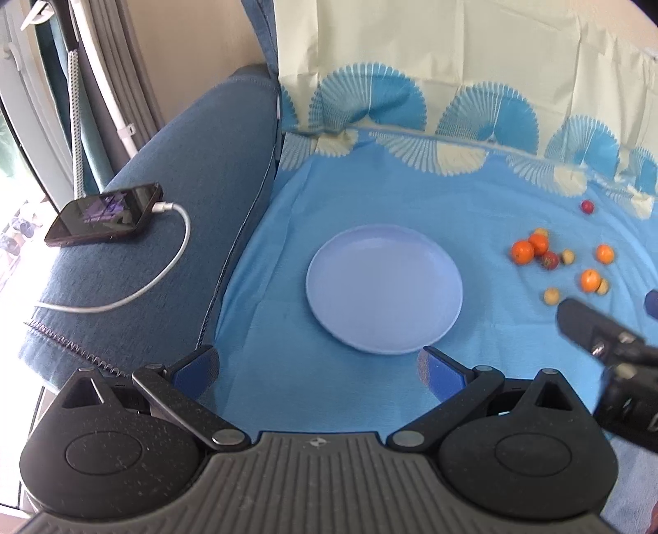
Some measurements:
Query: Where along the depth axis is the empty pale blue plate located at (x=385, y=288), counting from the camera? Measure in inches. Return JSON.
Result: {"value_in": 14.9}
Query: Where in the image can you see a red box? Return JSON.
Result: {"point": null}
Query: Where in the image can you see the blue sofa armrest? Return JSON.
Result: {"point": [205, 164]}
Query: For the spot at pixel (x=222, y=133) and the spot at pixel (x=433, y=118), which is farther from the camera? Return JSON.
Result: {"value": "spot at pixel (x=433, y=118)"}
